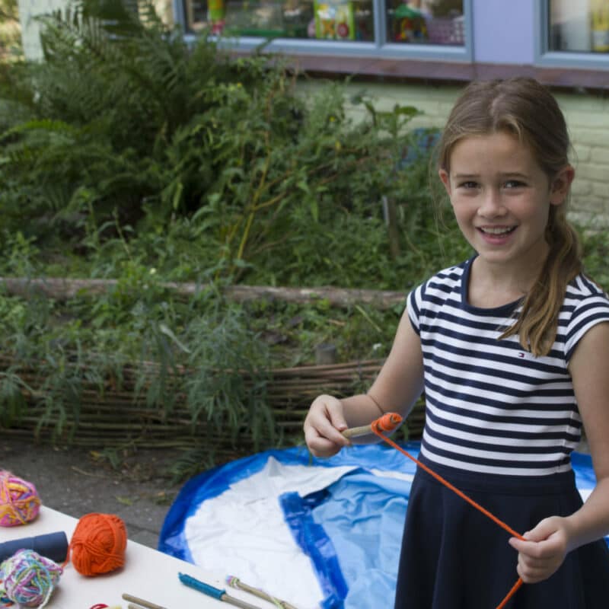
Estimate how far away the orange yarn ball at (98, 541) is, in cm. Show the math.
Endpoints: (96, 512), (96, 577)
Physical size ≈ 14.7 cm
Size in pixels = 577 − 512 = 65 px
Focal length ≈ 1050 px
Distance = focal length × physical size ÷ size in pixels = 1050 × 14.7 ÷ 65 = 237.5 cm
